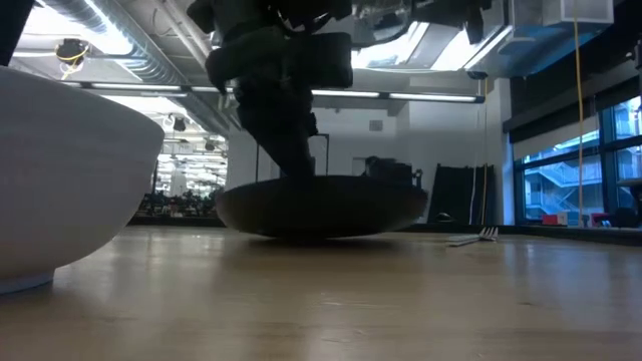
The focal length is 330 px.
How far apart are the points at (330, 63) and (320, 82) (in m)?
0.037
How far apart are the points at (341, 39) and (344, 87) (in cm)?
5.0
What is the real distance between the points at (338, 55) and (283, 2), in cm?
8.0
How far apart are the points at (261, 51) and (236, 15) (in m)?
0.110
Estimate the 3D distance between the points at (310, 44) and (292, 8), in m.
0.046
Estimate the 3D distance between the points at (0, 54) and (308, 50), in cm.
37.8
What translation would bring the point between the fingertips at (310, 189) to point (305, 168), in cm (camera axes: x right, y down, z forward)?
-0.4, -1.7, -0.5
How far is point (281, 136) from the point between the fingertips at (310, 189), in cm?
5.1
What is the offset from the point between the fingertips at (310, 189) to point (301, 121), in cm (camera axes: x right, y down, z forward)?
-0.7, -5.7, -1.1
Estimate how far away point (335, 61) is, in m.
0.279
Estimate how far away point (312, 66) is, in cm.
28.5
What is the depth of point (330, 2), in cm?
30.5
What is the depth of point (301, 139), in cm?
27.7
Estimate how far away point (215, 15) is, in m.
0.303
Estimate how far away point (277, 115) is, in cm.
27.2
